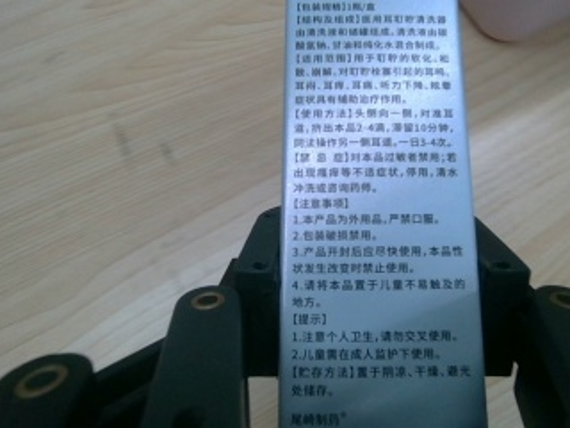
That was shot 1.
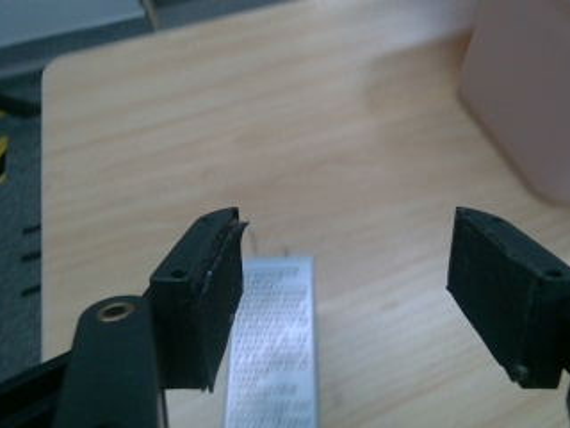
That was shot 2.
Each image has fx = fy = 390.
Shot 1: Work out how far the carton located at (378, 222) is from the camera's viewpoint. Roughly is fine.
7 cm.

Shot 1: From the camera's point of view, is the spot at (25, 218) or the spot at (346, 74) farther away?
The spot at (25, 218).

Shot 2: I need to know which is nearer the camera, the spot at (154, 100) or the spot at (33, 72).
The spot at (154, 100).

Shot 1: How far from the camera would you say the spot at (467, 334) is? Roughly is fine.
7 cm.

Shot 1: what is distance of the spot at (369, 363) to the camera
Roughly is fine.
7 cm.

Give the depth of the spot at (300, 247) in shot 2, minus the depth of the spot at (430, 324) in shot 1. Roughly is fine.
21 cm.

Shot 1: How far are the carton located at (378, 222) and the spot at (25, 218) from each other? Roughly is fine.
21 cm.

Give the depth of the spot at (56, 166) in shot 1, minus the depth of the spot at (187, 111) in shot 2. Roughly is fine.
-13 cm.

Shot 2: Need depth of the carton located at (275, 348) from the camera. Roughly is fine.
15 cm.

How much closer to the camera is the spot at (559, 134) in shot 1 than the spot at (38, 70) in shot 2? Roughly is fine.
111 cm.

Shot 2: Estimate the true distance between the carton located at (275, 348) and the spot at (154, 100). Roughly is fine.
29 cm.

